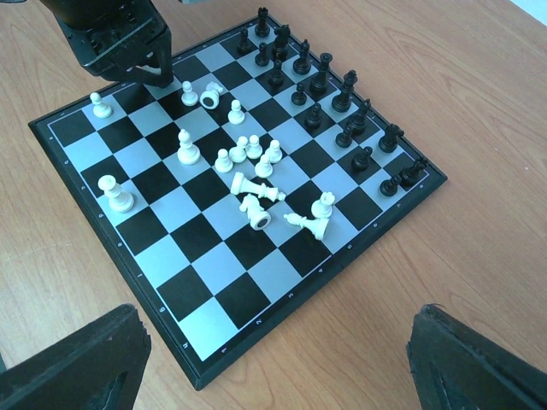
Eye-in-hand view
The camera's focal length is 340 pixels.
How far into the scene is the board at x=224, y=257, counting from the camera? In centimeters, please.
26.9 centimeters
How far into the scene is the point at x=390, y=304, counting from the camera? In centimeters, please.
28.0 centimeters
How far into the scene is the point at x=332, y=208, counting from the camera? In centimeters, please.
29.4 centimeters
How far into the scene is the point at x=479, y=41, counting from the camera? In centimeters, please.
42.6 centimeters
